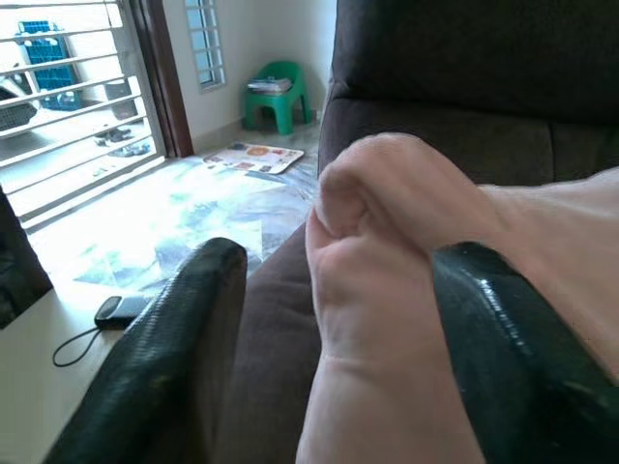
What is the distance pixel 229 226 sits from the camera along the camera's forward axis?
162.6 centimetres

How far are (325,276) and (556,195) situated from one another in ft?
0.431

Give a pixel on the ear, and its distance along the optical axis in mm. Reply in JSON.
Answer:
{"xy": [387, 242], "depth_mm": 184}

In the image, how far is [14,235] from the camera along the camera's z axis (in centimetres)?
83.2

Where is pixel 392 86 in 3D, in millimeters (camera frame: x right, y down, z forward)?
(95, -170, 468)

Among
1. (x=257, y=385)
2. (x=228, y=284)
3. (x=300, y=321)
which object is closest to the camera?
(x=228, y=284)

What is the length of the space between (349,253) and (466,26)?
33.4 centimetres

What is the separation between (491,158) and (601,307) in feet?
0.986

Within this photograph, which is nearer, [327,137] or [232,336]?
[232,336]

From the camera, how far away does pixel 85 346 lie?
0.762 m

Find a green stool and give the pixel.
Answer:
(270, 97)

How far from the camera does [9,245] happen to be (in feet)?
2.728

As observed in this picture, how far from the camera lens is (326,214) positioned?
21.0 cm

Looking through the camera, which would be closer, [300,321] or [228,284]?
[228,284]

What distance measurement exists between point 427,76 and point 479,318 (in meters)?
0.426

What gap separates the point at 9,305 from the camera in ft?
3.545

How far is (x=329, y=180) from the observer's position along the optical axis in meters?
0.202

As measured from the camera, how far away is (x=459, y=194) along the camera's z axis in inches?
7.06

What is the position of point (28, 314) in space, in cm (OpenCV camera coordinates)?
(-61.1, 18.6, 83.4)
